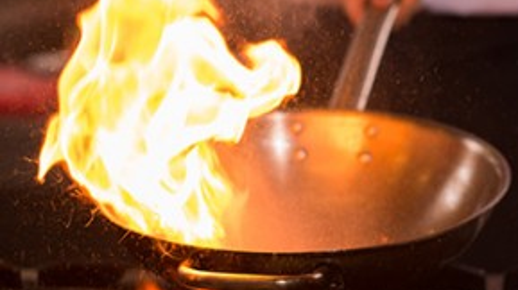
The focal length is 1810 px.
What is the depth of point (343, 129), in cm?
148.1
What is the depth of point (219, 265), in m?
1.31
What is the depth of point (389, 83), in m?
1.64
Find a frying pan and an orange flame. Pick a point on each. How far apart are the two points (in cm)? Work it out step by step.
Frying pan: at (339, 201), depth ≈ 149.5 cm
Orange flame: at (156, 92), depth ≈ 150.0 cm
Offset across the image ≈ 17.6 cm
Depth offset = 150.0 − 149.5 = 0.5 cm
Straight-line distance = √(offset across the image² + depth offset²) = √(17.6² + 0.5²) = 17.6 cm
